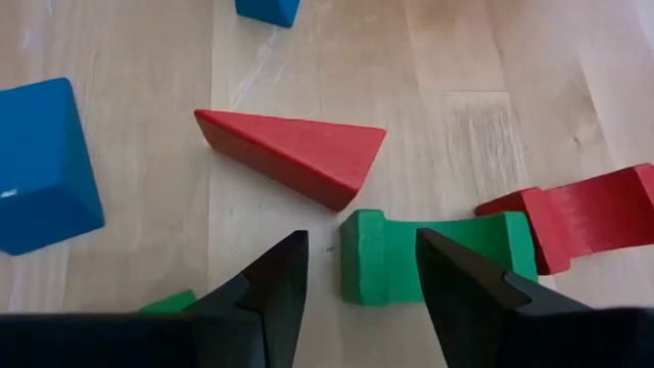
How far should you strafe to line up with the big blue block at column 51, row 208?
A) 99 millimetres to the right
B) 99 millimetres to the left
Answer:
B
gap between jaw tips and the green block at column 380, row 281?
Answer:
14 millimetres.
